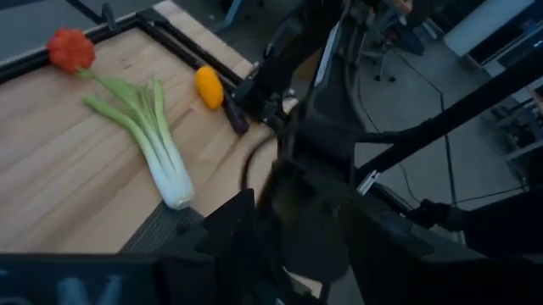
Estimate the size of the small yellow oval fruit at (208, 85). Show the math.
True span ≈ 11.1 cm
Edges: (199, 67), (219, 106)
Apparent span = √((219 - 199)² + (106 - 67)²) = 44 px
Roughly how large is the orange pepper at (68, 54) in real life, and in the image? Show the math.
True span ≈ 8.1 cm
Edges: (61, 68), (81, 31)
Apparent span = √((81 - 61)² + (68 - 31)²) = 42 px
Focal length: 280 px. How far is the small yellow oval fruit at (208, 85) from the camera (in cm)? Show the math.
Distance from the camera = focal length × true span / apparent span = 280 × 11.1 / 44 = 70.6 cm
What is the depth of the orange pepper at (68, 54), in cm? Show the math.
Distance from the camera = focal length × true span / apparent span = 280 × 8.1 / 42 = 54.0 cm
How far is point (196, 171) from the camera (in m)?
0.587
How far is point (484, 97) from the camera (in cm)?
52.0
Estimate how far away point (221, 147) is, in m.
0.654
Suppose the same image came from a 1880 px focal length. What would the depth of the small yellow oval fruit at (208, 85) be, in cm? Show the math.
Distance from the camera = focal length × true span / apparent span = 1880 × 11.1 / 44 = 474.3 cm
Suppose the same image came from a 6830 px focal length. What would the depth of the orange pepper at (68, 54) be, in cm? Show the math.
Distance from the camera = focal length × true span / apparent span = 6830 × 8.1 / 42 = 1317.2 cm
